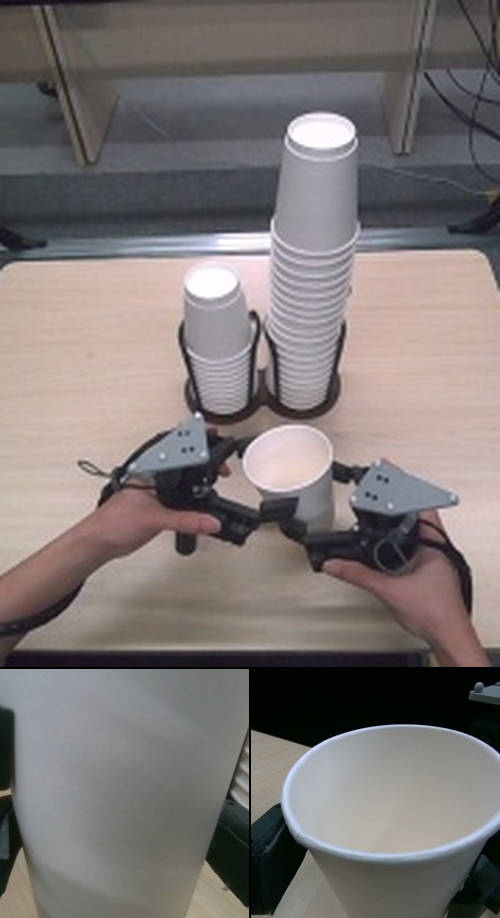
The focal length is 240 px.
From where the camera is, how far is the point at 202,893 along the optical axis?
0.535 feet

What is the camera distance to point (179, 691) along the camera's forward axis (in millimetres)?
44

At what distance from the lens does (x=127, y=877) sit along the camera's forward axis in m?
0.06

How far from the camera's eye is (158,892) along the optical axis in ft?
0.22

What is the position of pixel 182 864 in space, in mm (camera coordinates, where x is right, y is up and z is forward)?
(15, -19, 68)

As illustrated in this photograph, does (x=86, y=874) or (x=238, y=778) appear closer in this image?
(x=86, y=874)

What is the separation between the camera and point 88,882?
0.06m

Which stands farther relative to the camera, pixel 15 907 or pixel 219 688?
pixel 15 907

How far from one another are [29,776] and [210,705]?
41mm

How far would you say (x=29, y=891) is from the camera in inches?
5.98

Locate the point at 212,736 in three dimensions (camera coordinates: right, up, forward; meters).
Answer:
(0.018, 0.012, 0.052)

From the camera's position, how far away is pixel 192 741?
1.97 inches

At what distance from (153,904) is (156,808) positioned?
0.100ft

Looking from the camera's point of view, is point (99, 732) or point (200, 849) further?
point (200, 849)

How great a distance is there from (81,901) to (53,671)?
2.27 inches

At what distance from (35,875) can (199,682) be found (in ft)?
0.22

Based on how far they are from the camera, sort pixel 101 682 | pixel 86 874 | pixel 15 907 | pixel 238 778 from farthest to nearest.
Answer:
1. pixel 238 778
2. pixel 15 907
3. pixel 86 874
4. pixel 101 682

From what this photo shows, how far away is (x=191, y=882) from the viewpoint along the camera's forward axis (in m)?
0.08

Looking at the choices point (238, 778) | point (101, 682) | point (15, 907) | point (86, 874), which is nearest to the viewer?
point (101, 682)

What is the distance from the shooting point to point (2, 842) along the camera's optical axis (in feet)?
0.21

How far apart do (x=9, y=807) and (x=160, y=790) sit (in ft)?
0.17

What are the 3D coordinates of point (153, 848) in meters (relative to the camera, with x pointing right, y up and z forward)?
(0.007, -0.014, 0.060)
